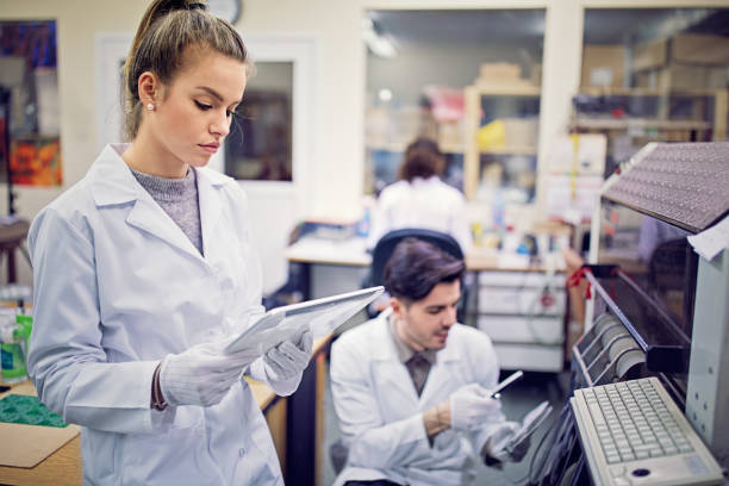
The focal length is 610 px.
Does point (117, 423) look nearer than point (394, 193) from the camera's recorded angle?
Yes

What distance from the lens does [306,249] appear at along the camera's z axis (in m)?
3.58

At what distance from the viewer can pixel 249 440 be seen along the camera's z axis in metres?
1.18

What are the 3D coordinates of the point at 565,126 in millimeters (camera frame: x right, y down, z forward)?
(1225, -709, 3717)

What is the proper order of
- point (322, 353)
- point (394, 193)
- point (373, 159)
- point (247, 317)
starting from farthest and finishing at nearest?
point (373, 159)
point (394, 193)
point (322, 353)
point (247, 317)

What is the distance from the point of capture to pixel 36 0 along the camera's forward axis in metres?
4.09

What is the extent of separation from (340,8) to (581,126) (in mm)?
1668

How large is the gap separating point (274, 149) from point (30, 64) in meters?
1.81

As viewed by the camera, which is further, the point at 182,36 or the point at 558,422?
the point at 558,422

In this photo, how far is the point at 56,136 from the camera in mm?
4250

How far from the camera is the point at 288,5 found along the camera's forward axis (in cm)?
391

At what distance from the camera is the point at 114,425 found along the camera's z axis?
3.07 ft

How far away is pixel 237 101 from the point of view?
1.05 metres

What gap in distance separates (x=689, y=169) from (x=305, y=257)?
2.55 m

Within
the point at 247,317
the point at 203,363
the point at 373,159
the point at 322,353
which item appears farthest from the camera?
the point at 373,159

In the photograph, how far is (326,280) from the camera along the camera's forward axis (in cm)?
422

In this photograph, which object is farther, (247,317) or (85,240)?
(247,317)

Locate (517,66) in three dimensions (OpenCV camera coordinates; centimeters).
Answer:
(97, -112, 385)

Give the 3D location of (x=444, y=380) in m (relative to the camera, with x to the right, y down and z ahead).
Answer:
(0.21, 0.37, 1.62)

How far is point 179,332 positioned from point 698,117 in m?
3.63

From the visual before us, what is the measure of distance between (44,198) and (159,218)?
3.79 m

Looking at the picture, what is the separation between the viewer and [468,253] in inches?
136

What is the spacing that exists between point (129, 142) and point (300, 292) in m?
2.45
